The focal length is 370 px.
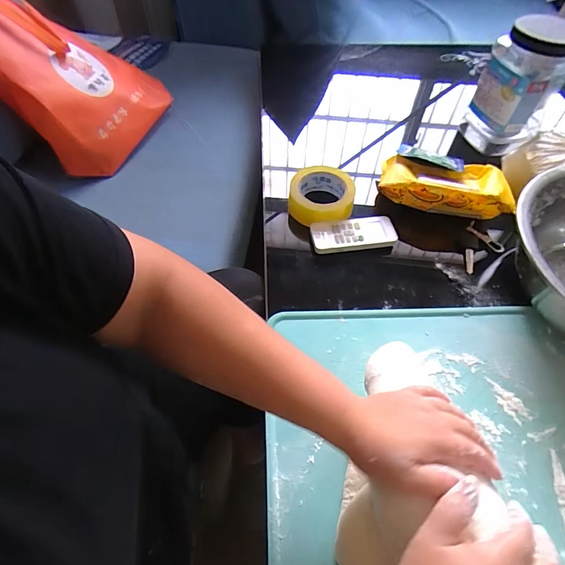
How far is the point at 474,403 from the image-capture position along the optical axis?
0.444 m

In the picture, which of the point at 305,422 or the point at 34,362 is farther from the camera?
the point at 305,422

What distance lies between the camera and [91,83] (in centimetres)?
74.0

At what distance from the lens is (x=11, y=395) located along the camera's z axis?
0.641ft

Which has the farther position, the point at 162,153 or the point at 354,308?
the point at 162,153

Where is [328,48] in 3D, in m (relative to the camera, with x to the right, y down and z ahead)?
(0.133, -0.675, 1.054)

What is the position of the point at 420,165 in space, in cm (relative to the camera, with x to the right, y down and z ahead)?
(23.3, -19.8, 61.9)

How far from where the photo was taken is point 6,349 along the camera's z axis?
20.3cm

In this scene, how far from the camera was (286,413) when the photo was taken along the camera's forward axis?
12.44 inches

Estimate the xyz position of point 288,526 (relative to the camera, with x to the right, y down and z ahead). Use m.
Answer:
(0.006, 0.245, 0.368)

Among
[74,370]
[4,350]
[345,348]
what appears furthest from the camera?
[345,348]

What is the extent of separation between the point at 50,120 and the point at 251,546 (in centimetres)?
92.5

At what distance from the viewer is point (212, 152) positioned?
0.815 metres

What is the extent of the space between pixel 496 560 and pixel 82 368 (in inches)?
12.12

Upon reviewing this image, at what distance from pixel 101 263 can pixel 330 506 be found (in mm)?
324

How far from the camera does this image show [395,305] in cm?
51.9

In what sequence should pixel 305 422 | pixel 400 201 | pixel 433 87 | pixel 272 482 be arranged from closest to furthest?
pixel 305 422, pixel 272 482, pixel 400 201, pixel 433 87

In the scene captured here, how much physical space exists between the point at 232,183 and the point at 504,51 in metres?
0.610

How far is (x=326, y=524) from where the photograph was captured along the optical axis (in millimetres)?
367

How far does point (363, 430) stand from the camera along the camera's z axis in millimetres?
291

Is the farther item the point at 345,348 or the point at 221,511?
the point at 221,511

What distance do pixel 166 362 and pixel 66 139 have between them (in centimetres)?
59.9
